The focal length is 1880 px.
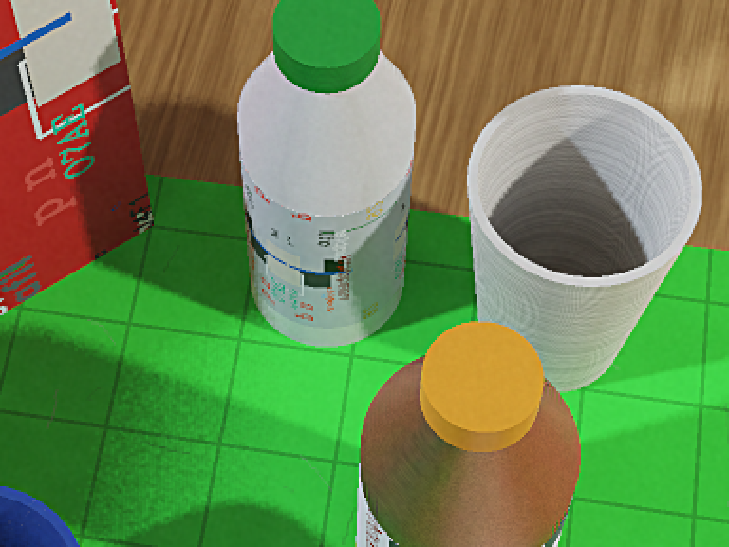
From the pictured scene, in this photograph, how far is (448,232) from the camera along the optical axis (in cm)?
66.5

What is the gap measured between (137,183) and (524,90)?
0.153m

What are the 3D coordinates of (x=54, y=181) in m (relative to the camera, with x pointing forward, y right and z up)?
(0.598, -0.100, 0.030)

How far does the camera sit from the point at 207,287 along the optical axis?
65.3 cm

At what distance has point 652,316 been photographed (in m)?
0.652

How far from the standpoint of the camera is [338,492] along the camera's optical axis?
2.034 feet

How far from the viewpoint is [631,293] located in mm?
558

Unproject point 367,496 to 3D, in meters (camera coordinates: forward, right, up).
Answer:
(0.516, 0.001, -0.061)

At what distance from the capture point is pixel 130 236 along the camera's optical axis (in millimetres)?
659

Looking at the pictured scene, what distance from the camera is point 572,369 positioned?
0.615 meters

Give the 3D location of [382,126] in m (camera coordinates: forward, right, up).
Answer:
(0.542, 0.005, 0.042)

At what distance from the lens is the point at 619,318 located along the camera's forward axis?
57.8 centimetres

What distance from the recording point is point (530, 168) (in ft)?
1.973
